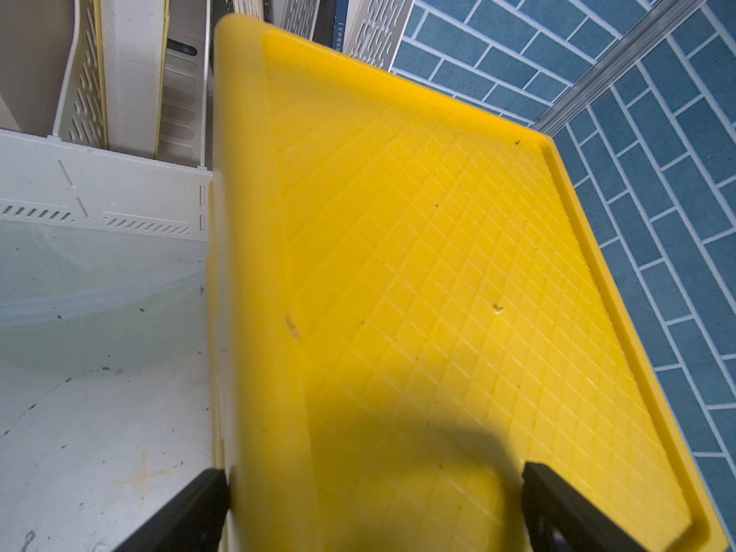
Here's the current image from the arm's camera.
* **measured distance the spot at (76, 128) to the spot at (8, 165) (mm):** 47
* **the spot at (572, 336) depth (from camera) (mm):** 131
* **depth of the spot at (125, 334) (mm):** 248
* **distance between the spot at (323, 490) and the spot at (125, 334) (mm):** 258
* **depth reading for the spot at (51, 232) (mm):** 254
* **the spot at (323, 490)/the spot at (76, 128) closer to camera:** spot at (323, 490)
